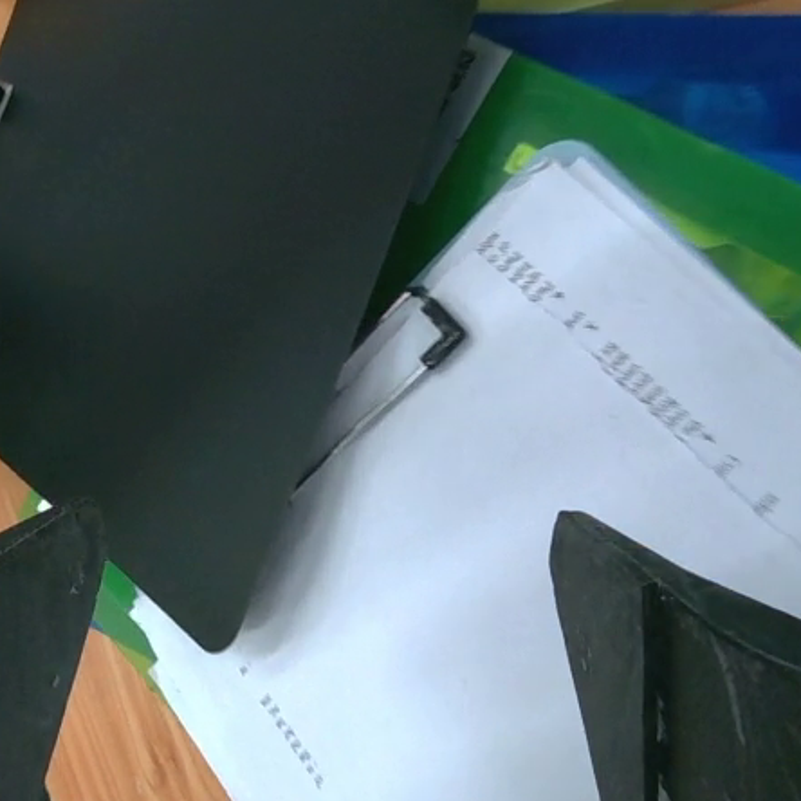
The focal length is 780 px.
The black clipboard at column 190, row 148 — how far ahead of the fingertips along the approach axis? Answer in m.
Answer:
0.189 m.
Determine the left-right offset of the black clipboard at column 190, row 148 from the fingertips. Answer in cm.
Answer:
Left: 5.8 cm.
